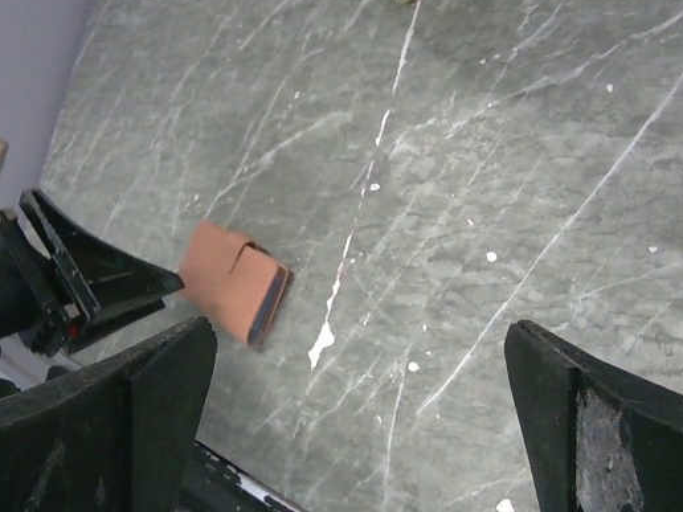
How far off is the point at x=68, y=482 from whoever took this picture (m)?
0.082 m
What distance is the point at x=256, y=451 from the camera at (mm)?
431 mm
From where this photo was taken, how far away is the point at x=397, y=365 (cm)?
37.2 cm
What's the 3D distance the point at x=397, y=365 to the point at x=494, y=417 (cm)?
7.7 cm
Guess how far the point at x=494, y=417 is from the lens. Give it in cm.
32.7 cm
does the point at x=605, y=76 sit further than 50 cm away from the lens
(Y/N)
N
